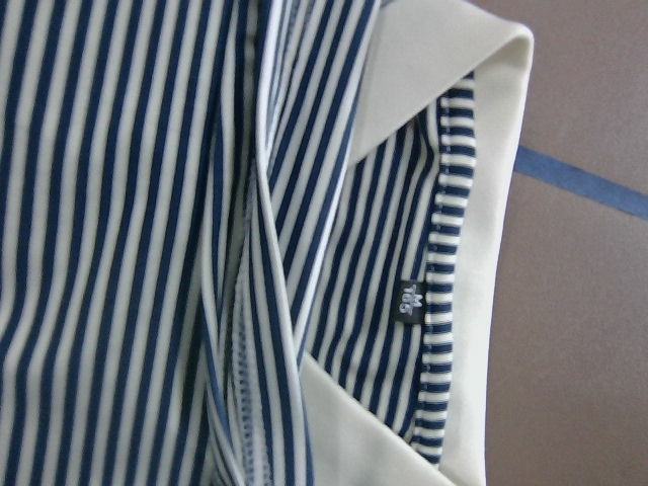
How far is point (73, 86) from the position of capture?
127mm

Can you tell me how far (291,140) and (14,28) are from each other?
0.08 m

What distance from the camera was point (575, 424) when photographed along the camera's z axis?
0.19 m

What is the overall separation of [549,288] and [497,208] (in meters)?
0.05

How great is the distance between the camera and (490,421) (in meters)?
0.18

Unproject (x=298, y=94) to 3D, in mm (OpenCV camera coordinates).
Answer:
(-8, -43, 137)

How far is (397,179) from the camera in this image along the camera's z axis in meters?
0.15

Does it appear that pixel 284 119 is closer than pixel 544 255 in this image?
Yes

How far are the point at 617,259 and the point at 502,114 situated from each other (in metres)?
0.09

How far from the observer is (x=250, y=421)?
0.14 m

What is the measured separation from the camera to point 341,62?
13.7cm

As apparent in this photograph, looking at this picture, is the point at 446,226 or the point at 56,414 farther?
the point at 446,226

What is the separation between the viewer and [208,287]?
0.444ft

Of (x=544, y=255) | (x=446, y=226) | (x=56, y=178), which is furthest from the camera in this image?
(x=544, y=255)

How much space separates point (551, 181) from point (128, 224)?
0.15 meters

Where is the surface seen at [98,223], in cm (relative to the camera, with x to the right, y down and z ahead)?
(-6.3, -0.5, 13.0)

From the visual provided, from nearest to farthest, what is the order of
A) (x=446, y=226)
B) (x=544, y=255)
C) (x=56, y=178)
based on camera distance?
(x=56, y=178), (x=446, y=226), (x=544, y=255)

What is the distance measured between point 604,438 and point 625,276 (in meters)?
0.07

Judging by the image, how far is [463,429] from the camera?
0.16 metres

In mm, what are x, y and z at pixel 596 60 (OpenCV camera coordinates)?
(108, -72, 186)

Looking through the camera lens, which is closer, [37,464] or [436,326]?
[37,464]

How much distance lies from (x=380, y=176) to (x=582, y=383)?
0.405 feet

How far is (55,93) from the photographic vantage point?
126 millimetres
